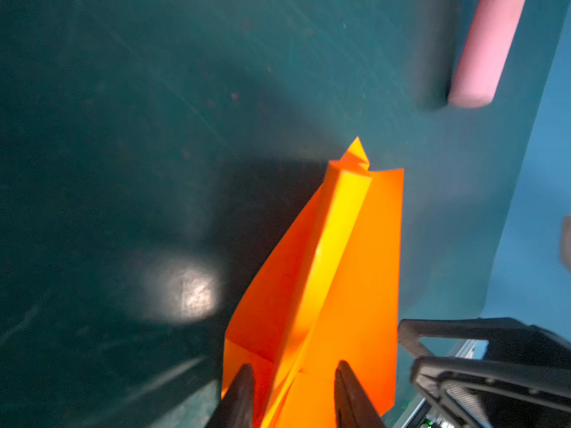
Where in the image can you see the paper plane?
(345, 259)

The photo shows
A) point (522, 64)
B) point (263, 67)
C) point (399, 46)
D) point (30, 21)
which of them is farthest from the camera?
point (522, 64)

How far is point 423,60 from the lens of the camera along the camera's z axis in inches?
5.42

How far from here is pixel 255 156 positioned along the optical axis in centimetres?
8.6

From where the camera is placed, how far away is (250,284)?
0.316 ft

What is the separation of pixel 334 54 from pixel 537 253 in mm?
498

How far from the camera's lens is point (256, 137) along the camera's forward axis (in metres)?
0.085

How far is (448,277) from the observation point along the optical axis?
10.34 inches

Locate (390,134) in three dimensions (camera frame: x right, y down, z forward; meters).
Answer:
(0.059, -0.041, 0.134)

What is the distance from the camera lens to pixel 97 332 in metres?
0.067

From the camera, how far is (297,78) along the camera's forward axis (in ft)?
0.296

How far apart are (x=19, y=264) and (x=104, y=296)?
0.72 inches

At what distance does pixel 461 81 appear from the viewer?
15.0 centimetres

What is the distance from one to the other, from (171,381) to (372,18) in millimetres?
157

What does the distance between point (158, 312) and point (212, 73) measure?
0.070 meters

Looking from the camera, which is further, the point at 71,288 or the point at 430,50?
the point at 430,50

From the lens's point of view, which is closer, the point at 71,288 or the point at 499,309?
the point at 71,288

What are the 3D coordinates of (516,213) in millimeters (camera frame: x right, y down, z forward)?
(394, -1, 393)
